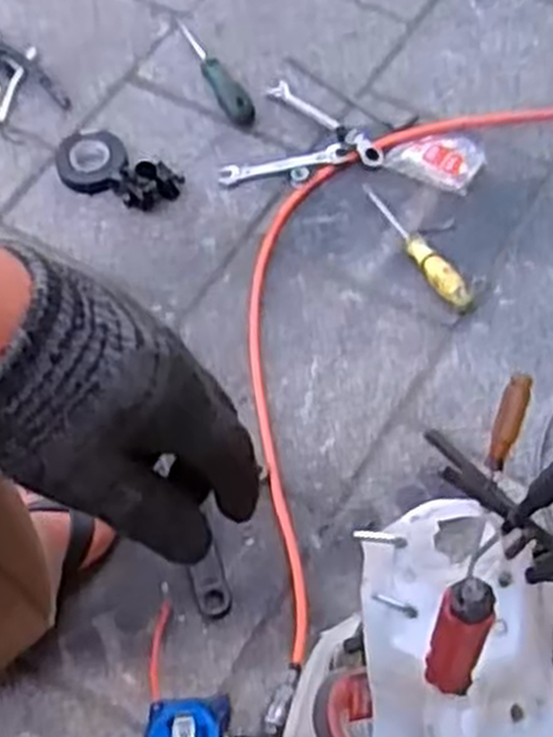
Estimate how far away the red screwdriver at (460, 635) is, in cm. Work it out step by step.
Opposite edges: (477, 577), (442, 694)
Physical size parallel to the image plane ≈ 5.7 cm
Size in pixels = √((477 - 442)² + (694 - 577)²) = 122 px
Focal length ≈ 940 px
Distance = focal length · physical size / size in pixels = 940 · 5.7 / 122 = 43.9 cm
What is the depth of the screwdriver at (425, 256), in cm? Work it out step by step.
Opposite edges: (365, 185), (469, 309)
Physical size parallel to the image plane ≈ 17.4 cm
Size in pixels = √((469 - 365)² + (309 - 185)²) = 162 px
Distance = focal length · physical size / size in pixels = 940 · 17.4 / 162 = 101.0 cm
